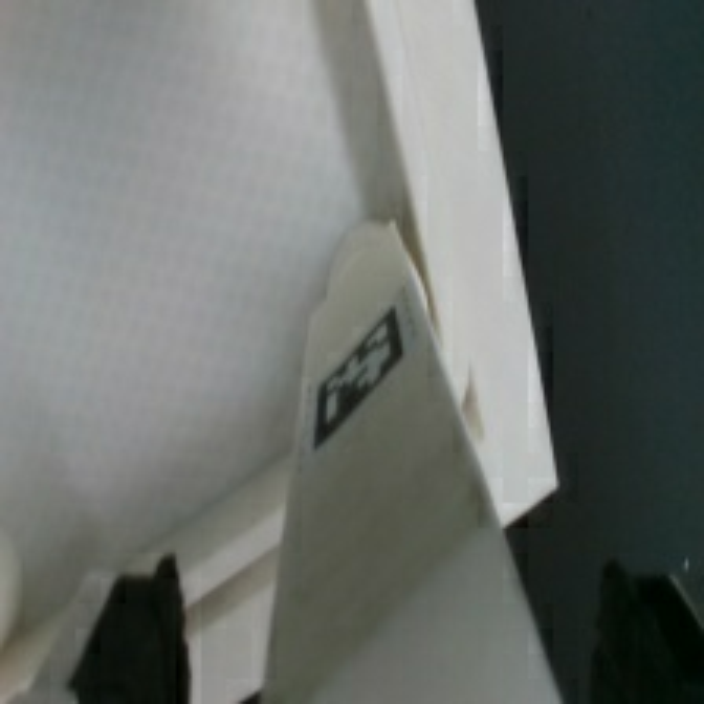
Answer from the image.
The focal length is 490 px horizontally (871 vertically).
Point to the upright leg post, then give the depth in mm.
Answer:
<385, 473>, 73 millimetres
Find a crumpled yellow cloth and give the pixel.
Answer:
I can't tell, because I don't see any crumpled yellow cloth.
